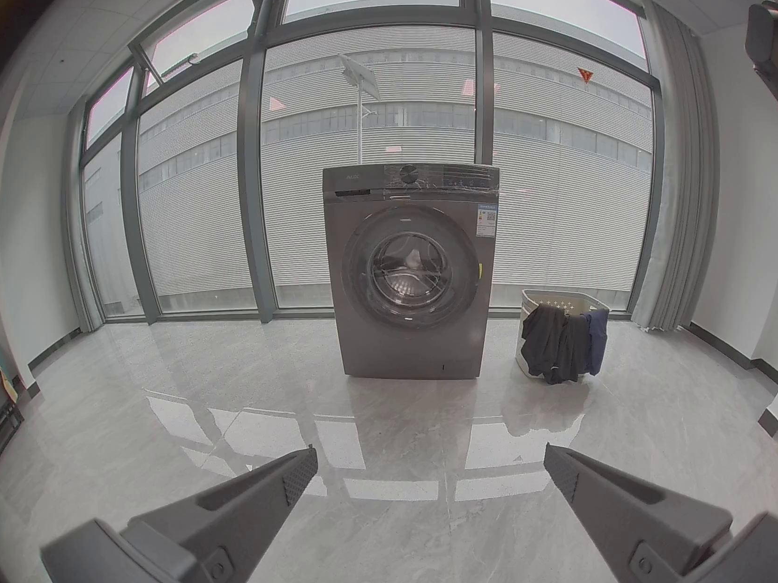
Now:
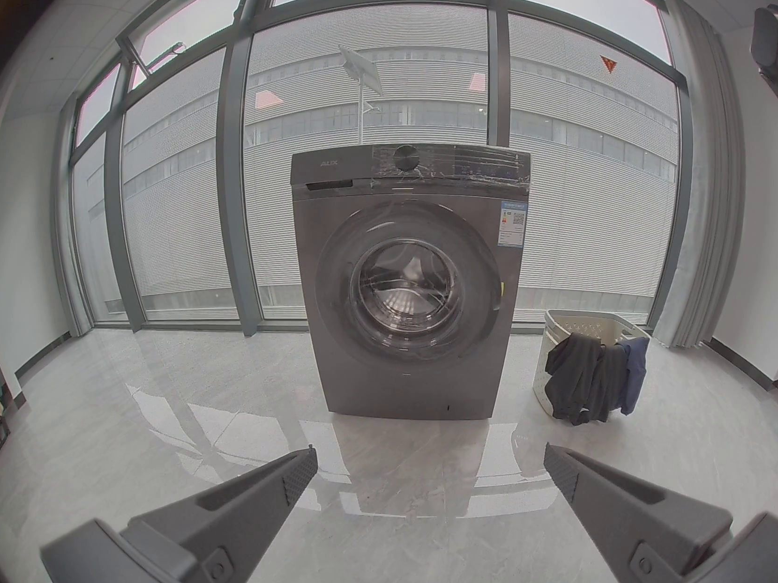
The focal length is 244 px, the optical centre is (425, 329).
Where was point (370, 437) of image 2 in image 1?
[380, 392]
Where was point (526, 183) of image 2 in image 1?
[495, 190]
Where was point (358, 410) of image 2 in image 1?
[369, 372]
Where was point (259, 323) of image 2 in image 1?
[274, 312]
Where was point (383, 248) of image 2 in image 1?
[390, 241]
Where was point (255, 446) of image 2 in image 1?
[283, 403]
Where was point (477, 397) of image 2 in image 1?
[466, 357]
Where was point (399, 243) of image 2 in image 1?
[403, 236]
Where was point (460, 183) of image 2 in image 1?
[447, 192]
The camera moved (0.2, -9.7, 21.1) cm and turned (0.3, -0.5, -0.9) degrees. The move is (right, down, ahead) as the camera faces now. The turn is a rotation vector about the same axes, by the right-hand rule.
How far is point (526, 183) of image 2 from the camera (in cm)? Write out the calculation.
In image 1: (495, 190)
Lens distortion: too large to triangulate
Depth by eye ≈ 49.6 cm
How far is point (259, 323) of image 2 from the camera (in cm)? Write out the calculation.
In image 1: (274, 312)
Lens distortion: too large to triangulate
Depth by eye ≈ 144.7 cm
